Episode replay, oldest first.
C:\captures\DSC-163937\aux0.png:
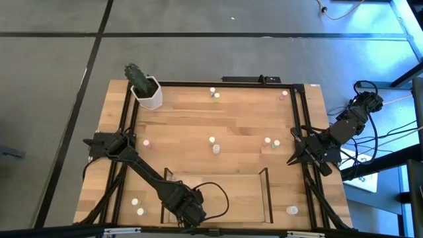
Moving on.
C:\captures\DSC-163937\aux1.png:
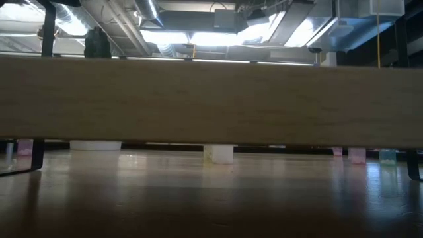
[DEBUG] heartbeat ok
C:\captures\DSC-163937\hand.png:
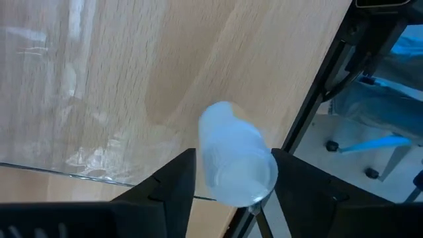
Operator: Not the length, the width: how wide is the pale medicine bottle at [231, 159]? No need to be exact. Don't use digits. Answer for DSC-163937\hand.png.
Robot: Thirty-three millimetres
